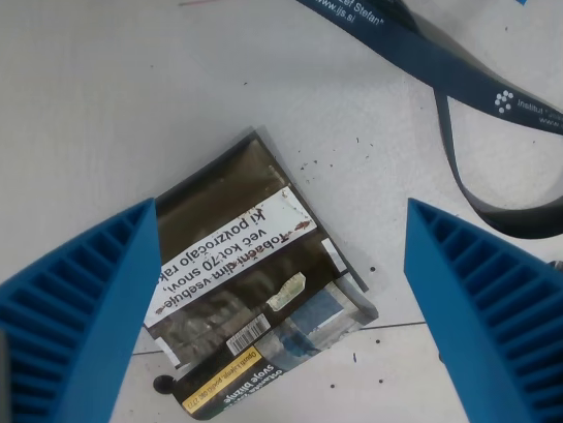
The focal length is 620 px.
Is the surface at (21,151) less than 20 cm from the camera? No
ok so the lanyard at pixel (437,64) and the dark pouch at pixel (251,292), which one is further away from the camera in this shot dark pouch
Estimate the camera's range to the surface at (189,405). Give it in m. 0.440
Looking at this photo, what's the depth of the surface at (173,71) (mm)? 367
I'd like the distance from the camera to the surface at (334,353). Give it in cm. 45.6
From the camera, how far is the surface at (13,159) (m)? 0.390
